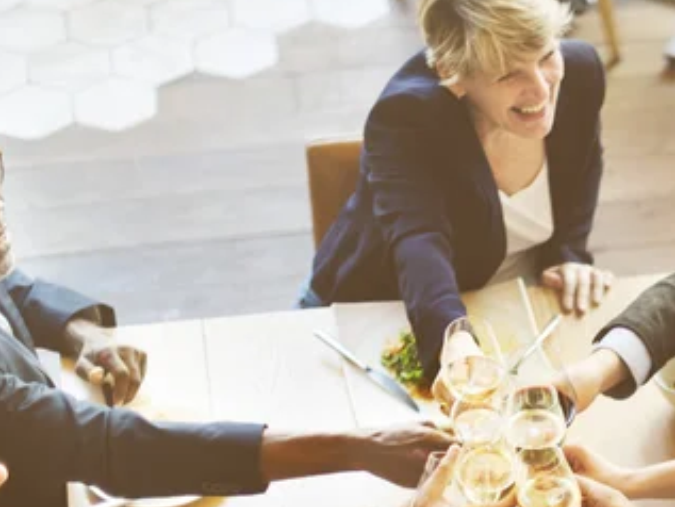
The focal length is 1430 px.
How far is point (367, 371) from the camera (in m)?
2.539
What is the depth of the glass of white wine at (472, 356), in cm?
226.8
